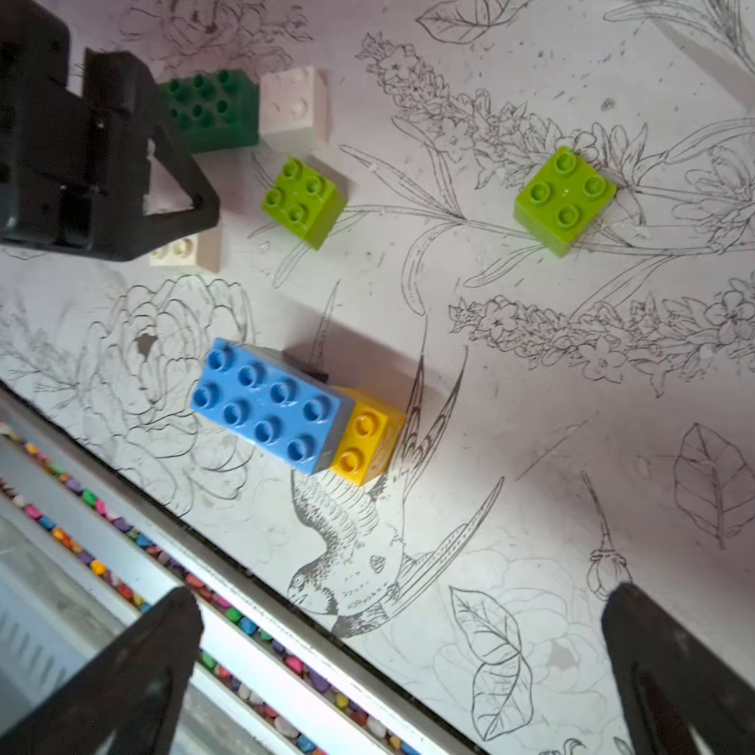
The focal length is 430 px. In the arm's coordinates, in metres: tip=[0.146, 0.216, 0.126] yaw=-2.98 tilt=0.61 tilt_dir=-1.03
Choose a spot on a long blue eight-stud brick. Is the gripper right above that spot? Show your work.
Long blue eight-stud brick: pixel (253, 394)
Spot straight below the gripper: (463, 504)
Error right in the picture ≈ -0.079 m
Error up in the picture ≈ 0.047 m
Picture right, in the arm's axes = (cos(yaw), sin(yaw)) = (cos(-2.98), sin(-2.98)) = (-0.987, -0.161)
Picture up, in the arm's axes = (-sin(yaw), cos(yaw)) = (0.161, -0.987)
Move = error right * picture right + error up * picture up = -0.079 * (-0.987, -0.161) + 0.047 * (0.161, -0.987) = (0.086, -0.034) m
New position = tip + move = (0.146, 0.216) + (0.086, -0.034) = (0.232, 0.182) m
Length of the move = sqrt(0.086^2 + (-0.034)^2) = 0.092 m
Lined up (within 0.02 m)? 0.092 >= 0.02, so no
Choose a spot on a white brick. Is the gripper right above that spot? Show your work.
White brick: pixel (291, 90)
Spot straight below the gripper: (463, 504)
Error right in the picture ≈ -0.088 m
Error up in the picture ≈ 0.202 m
Picture right, in the arm's axes = (cos(yaw), sin(yaw)) = (cos(-2.98), sin(-2.98)) = (-0.987, -0.161)
Picture up, in the arm's axes = (-sin(yaw), cos(yaw)) = (0.161, -0.987)
Move = error right * picture right + error up * picture up = -0.088 * (-0.987, -0.161) + 0.202 * (0.161, -0.987) = (0.119, -0.185) m
New position = tip + move = (0.146, 0.216) + (0.119, -0.185) = (0.265, 0.031) m
Length of the move = sqrt(0.119^2 + (-0.185)^2) = 0.220 m
Lined up (within 0.02 m)? 0.220 >= 0.02, so no
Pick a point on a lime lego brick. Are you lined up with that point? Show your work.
Lime lego brick: pixel (568, 192)
Spot straight below the gripper: (463, 504)
Error right in the picture ≈ 0.050 m
Error up in the picture ≈ 0.135 m
Picture right, in the arm's axes = (cos(yaw), sin(yaw)) = (cos(-2.98), sin(-2.98)) = (-0.987, -0.161)
Picture up, in the arm's axes = (-sin(yaw), cos(yaw)) = (0.161, -0.987)
Move = error right * picture right + error up * picture up = 0.050 * (-0.987, -0.161) + 0.135 * (0.161, -0.987) = (-0.028, -0.141) m
New position = tip + move = (0.146, 0.216) + (-0.028, -0.141) = (0.118, 0.075) m
Length of the move = sqrt((-0.028)^2 + (-0.141)^2) = 0.144 m
Lined up (within 0.02 m)? 0.144 >= 0.02, so no
